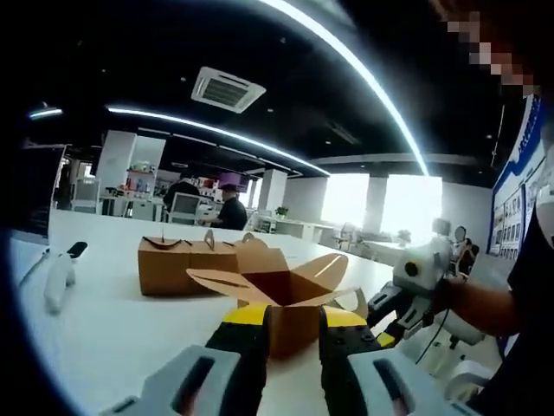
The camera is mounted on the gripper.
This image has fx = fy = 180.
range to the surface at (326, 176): 517 centimeters
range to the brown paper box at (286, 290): 30 centimeters
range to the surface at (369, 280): 57 centimeters
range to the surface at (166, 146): 411 centimeters
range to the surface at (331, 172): 505 centimeters
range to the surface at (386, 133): 267 centimeters
